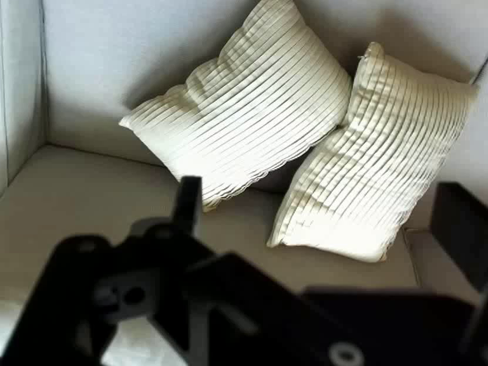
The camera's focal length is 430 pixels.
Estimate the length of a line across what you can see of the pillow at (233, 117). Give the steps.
True size ≈ 38.9 cm
Edge pixels: (172, 172), (321, 41)
Apparent size = √((321 - 172)² + (172 - 41)²) = 198 px
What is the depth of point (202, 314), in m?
0.096
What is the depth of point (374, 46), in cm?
76.2
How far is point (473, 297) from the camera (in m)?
0.962
